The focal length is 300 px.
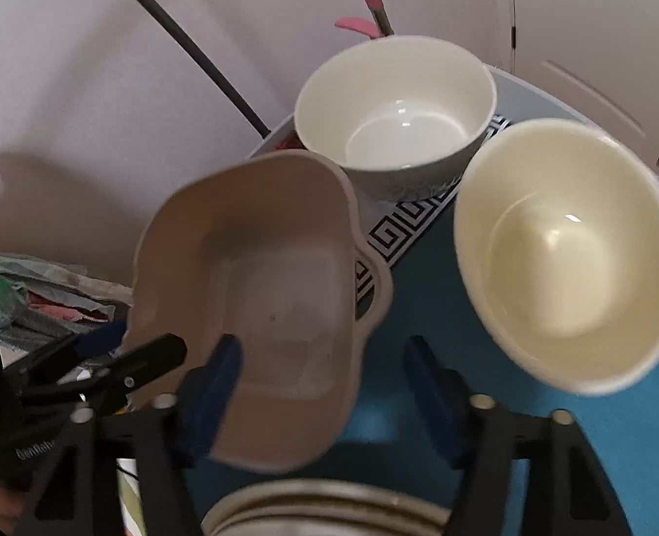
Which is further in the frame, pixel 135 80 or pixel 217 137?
pixel 217 137

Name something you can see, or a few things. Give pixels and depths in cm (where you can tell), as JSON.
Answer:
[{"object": "cream bowl", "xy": [570, 259], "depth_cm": 11.6}, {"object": "white bowl", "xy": [399, 116]}]

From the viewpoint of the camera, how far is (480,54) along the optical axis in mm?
797

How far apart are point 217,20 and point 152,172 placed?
307 mm

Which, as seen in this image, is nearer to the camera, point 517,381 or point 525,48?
point 517,381

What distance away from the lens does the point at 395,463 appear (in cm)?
12.4

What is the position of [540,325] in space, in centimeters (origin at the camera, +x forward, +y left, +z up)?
(11.5, -9.9, -2.8)

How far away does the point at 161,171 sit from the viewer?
49.5 centimetres

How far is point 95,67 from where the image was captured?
27.7 cm

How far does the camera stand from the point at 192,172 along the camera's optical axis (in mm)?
543

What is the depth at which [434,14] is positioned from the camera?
1.892 feet

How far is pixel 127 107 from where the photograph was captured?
0.365 meters

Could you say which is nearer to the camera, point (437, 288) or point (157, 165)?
point (437, 288)

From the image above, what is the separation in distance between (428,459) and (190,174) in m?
0.604

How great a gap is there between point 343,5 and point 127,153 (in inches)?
20.45

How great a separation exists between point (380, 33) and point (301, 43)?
0.266 m

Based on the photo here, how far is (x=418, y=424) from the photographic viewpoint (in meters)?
0.128

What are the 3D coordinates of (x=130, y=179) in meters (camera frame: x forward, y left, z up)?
(0.457, 0.371, 0.164)
